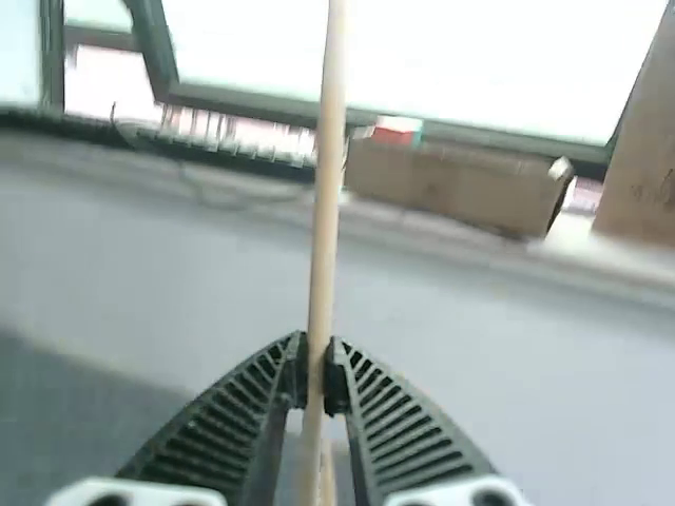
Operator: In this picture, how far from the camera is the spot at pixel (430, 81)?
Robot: 0.770 m
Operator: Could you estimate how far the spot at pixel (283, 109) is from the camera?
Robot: 0.851 m
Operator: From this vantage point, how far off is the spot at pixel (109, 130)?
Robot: 0.495 m
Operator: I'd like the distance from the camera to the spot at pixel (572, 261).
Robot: 0.382 m
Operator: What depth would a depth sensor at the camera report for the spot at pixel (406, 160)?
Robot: 0.407 m
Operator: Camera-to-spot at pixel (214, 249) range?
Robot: 0.529 m
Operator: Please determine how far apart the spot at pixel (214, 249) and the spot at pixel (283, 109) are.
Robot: 0.411 m
